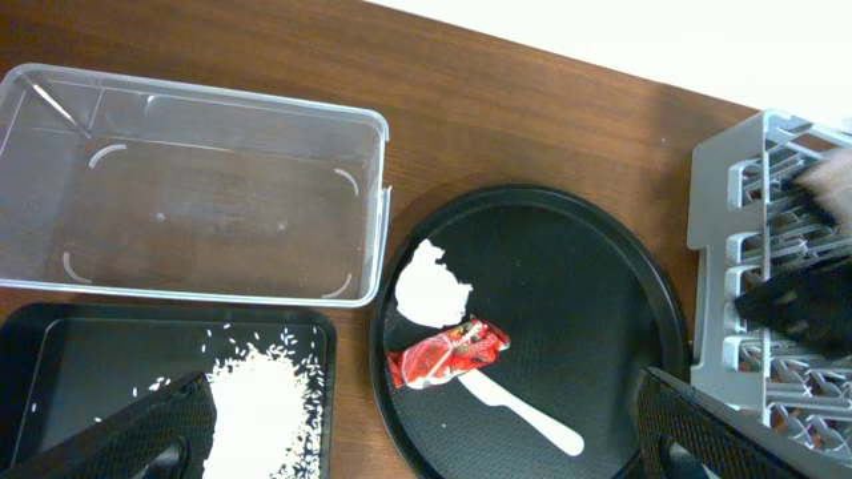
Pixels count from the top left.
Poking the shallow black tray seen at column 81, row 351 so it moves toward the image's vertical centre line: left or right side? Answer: Left.
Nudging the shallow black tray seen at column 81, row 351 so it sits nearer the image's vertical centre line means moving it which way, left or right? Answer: Right.
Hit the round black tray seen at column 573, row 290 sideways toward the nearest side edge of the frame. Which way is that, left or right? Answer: Right.
